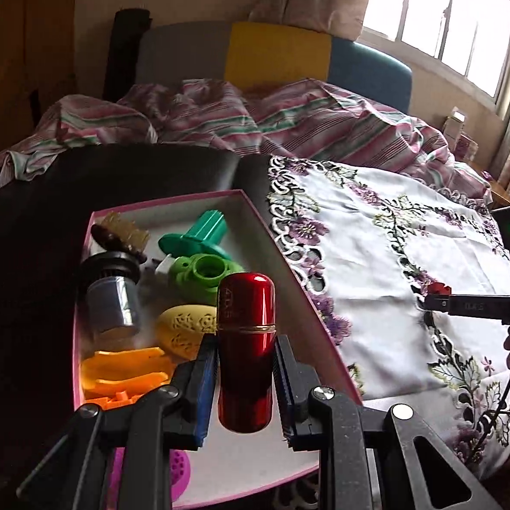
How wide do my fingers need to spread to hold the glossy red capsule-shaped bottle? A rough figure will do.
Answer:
2 centimeters
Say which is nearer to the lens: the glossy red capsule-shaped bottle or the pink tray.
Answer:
The glossy red capsule-shaped bottle
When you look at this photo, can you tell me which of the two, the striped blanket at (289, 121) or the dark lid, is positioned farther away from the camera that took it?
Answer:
The striped blanket
